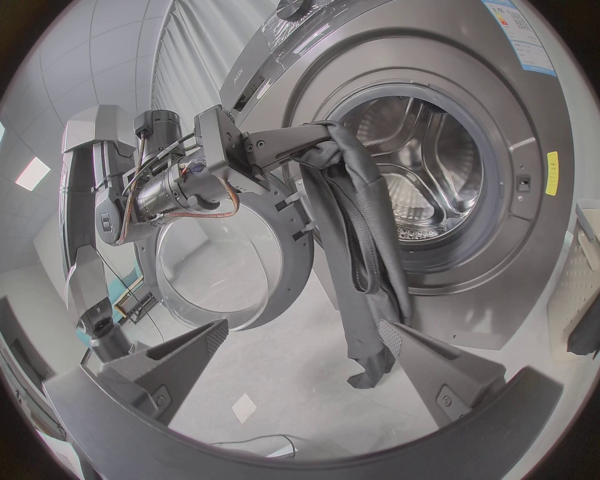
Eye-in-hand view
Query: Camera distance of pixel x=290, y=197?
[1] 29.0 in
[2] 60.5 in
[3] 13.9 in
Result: [3] 13.9 in
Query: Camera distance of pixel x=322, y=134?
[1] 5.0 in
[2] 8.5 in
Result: [1] 5.0 in
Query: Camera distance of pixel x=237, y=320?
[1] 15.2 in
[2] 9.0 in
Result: [1] 15.2 in
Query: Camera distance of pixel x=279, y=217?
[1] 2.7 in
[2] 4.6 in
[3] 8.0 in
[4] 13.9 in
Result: [4] 13.9 in
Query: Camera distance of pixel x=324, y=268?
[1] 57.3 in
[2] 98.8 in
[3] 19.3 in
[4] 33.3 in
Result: [3] 19.3 in
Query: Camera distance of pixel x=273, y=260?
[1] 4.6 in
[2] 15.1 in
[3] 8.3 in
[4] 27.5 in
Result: [2] 15.1 in
